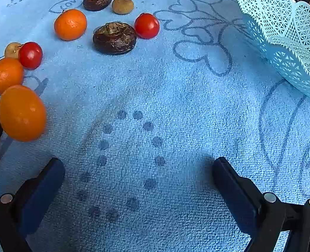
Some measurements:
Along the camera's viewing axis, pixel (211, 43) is 17.5 cm out.
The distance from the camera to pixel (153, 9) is 20.6 cm.
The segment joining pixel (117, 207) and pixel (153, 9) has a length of 23.0 cm.
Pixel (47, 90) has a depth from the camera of 13.7 cm.
